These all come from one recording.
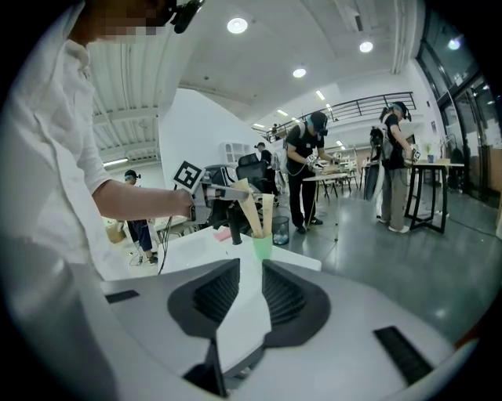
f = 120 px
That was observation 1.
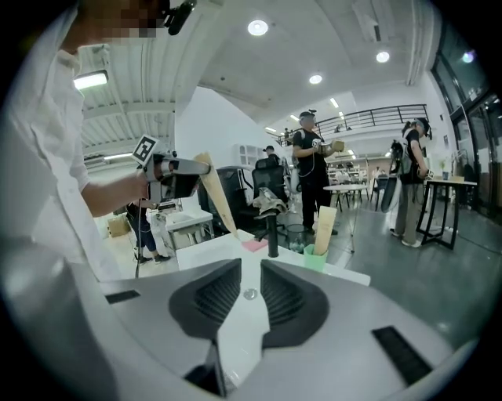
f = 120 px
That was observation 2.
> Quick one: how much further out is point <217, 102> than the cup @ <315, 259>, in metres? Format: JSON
{"result_m": 2.33}
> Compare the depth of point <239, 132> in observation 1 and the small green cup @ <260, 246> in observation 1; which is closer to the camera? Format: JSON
{"result": "small green cup @ <260, 246> in observation 1"}
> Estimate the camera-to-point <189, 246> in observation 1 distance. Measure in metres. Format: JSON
{"result_m": 0.56}
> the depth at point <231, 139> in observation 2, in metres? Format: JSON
{"result_m": 2.96}
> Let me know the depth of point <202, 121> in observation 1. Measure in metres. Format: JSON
{"result_m": 2.61}
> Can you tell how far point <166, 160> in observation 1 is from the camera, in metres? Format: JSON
{"result_m": 1.56}
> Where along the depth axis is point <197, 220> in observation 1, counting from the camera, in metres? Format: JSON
{"result_m": 0.28}
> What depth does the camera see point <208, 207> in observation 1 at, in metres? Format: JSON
{"result_m": 0.30}
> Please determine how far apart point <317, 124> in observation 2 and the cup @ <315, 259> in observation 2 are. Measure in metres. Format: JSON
{"result_m": 7.01}
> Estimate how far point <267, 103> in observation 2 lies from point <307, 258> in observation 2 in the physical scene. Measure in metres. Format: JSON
{"result_m": 8.24}
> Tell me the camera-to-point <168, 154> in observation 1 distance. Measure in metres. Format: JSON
{"result_m": 1.57}
